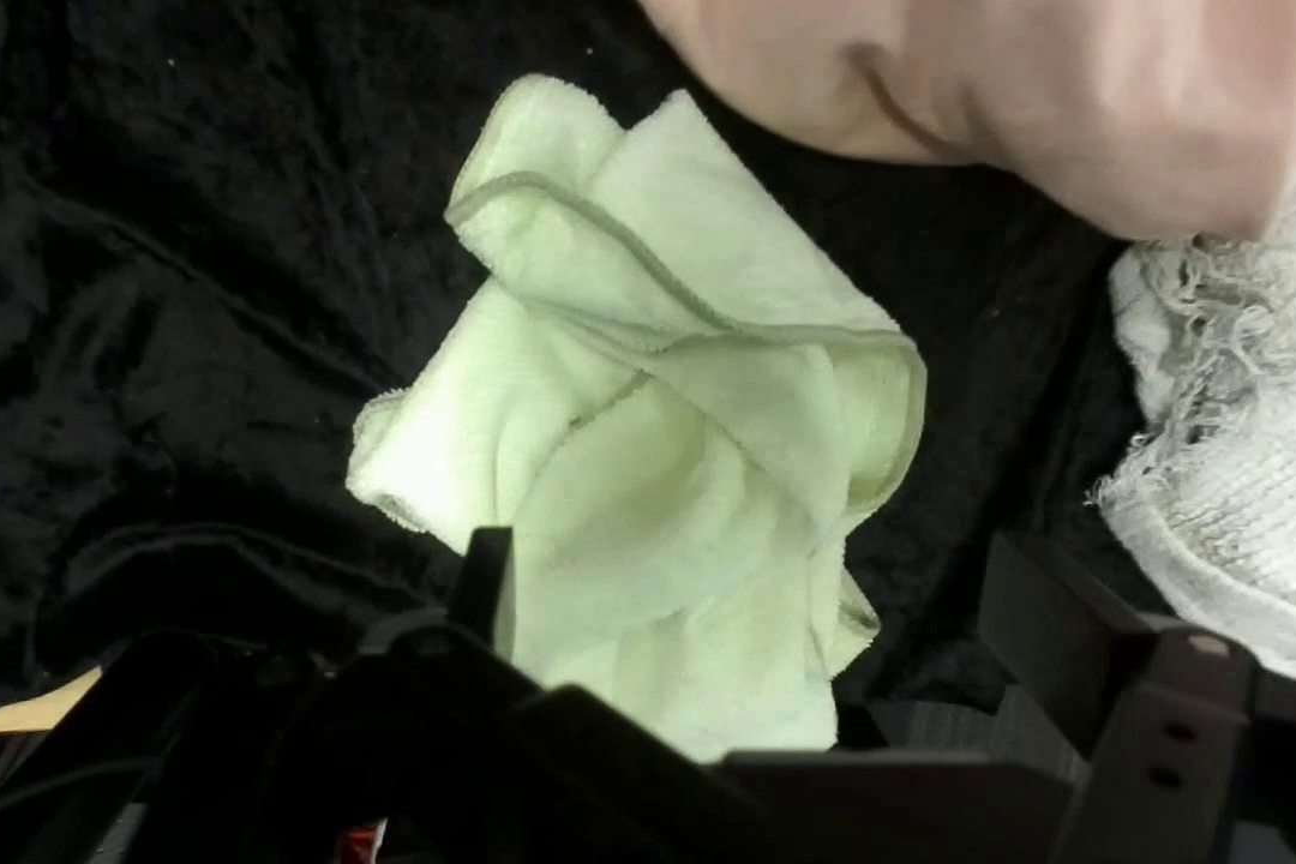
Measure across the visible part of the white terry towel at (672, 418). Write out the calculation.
Physical size ≈ 14.7 cm
Endpoints: (453, 329), (879, 503)
Size in pixels = √((879 − 453)² + (503 − 329)²) = 460 px
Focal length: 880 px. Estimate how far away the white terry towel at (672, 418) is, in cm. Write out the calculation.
Distance = focal length × physical size / size in pixels = 880 × 14.7 / 460 = 28.1 cm
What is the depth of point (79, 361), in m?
0.290
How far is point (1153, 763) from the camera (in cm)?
8.7
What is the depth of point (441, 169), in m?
0.278
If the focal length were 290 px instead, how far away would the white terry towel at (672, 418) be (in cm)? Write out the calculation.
Distance = focal length × physical size / size in pixels = 290 × 14.7 / 460 = 9.3 cm
